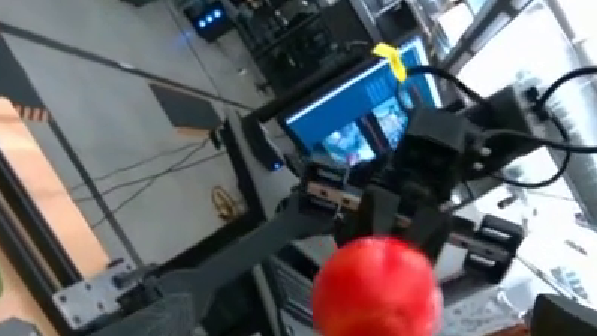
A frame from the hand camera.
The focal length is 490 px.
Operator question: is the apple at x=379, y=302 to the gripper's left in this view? No
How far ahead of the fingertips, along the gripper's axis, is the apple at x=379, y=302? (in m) 0.143 m
